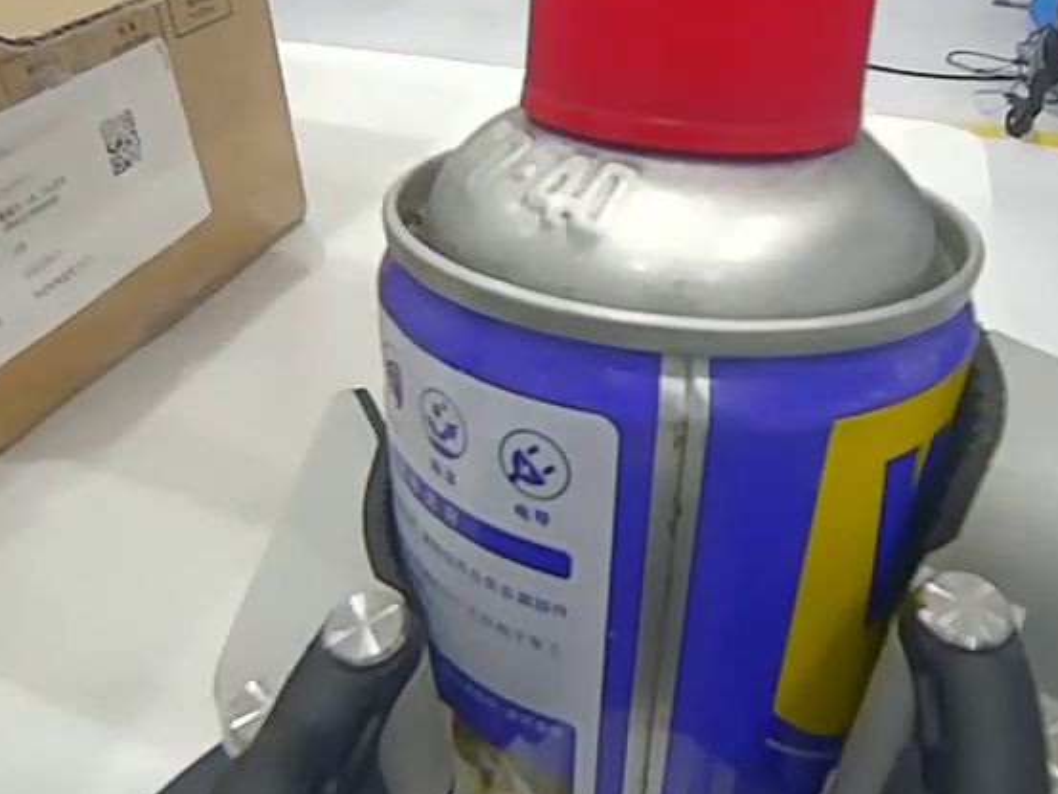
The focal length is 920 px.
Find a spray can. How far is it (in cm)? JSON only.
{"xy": [680, 328], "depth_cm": 7.6}
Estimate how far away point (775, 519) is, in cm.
8.4
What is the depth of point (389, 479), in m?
0.109
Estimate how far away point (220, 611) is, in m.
0.268
